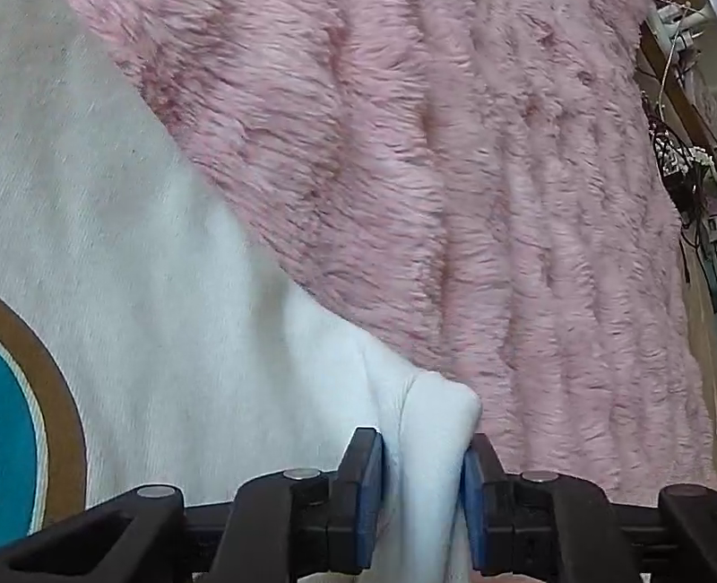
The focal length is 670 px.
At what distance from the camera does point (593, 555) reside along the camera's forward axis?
7.5 centimetres

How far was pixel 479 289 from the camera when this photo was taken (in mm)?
296

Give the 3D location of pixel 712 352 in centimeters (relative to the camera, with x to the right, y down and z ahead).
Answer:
(60.6, 10.7, 104.2)

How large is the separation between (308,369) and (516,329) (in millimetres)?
180

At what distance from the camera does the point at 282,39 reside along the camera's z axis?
0.241m

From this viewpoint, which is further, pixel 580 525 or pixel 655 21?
pixel 655 21

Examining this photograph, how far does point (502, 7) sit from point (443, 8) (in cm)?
13.0

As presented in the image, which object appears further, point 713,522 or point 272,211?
point 272,211

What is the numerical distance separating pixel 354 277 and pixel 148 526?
15.3 cm

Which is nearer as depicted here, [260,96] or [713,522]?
[713,522]

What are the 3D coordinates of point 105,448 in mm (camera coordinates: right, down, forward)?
(-47, 28, 115)

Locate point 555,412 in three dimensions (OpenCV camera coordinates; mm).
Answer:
(95, 59, 315)

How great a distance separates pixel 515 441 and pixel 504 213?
12.4 cm

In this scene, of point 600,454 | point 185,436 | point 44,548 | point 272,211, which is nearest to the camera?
point 44,548

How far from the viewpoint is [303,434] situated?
150 millimetres

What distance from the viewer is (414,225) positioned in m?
0.268

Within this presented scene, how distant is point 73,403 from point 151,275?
0.042 meters

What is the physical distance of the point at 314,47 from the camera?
0.253 metres

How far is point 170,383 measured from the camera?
14.2cm

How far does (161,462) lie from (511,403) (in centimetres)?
18.8

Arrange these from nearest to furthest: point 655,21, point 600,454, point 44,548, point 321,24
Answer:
point 44,548 → point 321,24 → point 600,454 → point 655,21

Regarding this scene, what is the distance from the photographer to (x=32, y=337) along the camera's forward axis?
0.371 feet

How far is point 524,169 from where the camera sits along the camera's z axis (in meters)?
0.386
